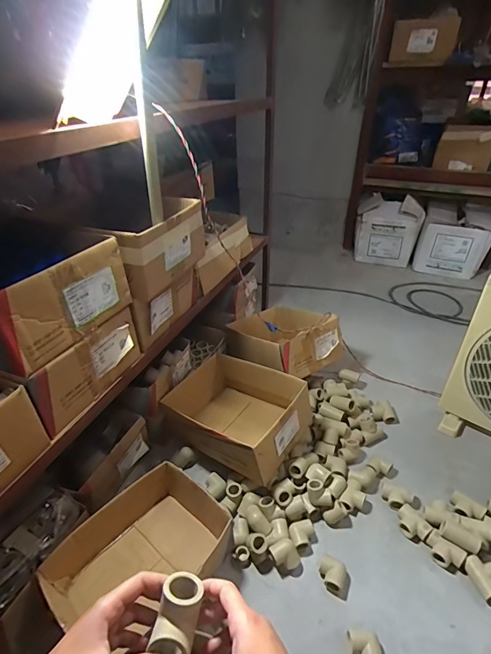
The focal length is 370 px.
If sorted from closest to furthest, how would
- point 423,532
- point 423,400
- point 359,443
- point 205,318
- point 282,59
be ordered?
point 423,532
point 359,443
point 423,400
point 205,318
point 282,59

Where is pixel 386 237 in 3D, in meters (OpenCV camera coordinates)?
(0.647, -0.408, 1.689)

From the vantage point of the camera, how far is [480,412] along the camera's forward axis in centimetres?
91.4

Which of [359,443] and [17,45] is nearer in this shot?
[17,45]

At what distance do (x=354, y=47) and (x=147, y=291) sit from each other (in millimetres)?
1312

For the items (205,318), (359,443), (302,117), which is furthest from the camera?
(302,117)

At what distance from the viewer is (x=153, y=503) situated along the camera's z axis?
777 millimetres

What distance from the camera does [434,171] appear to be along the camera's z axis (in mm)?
1570

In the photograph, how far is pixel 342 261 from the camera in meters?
1.889

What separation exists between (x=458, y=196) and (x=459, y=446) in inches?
46.91

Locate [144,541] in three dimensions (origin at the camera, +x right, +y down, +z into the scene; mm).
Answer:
(-203, 431, 740)

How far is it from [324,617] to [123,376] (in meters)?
0.554

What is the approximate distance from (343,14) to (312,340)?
4.053 feet

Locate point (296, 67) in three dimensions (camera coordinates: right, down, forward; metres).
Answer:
(0.215, -1.088, 1.544)

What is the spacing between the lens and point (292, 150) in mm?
1808

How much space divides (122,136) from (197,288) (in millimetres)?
391

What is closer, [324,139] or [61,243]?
[61,243]

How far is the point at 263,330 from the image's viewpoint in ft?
4.232

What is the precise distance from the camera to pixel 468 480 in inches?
34.27

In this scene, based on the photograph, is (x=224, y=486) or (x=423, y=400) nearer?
(x=224, y=486)

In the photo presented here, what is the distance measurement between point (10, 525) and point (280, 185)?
1.781 metres

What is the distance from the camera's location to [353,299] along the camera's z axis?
59.33 inches

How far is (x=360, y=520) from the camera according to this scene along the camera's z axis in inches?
31.21
